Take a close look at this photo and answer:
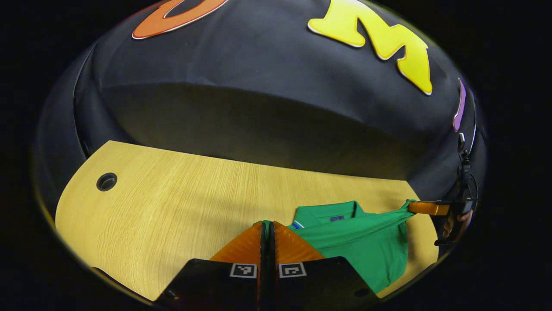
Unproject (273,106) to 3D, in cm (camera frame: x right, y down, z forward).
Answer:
(-0.3, -8.9, 20.0)

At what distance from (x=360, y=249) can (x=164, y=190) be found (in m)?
0.382

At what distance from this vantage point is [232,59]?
142 mm

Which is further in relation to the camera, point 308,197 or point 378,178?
point 378,178

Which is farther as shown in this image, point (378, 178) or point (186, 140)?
point (378, 178)

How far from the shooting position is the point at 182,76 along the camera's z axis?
146 mm

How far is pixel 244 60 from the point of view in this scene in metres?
0.145

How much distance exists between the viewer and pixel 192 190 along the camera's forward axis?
21.5cm

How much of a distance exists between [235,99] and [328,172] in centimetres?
27.5

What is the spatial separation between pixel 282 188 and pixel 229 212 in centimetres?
11.8

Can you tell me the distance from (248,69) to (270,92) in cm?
5.2

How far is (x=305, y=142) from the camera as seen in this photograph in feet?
0.829

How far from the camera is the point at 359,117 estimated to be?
0.688ft

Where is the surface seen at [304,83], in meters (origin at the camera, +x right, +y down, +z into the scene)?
(0.042, -0.124, 0.172)

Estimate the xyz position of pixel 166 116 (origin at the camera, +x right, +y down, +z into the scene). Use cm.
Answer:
(-20.7, -8.7, 19.0)

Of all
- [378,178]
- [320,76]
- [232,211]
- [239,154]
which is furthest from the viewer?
[378,178]

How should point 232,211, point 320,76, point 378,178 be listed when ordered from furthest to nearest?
1. point 378,178
2. point 232,211
3. point 320,76

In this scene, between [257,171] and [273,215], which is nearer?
[273,215]

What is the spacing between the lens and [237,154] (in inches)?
10.60

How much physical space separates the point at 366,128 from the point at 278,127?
177mm

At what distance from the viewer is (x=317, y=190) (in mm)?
289

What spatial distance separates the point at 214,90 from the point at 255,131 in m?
0.104

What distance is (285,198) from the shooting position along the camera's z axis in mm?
256
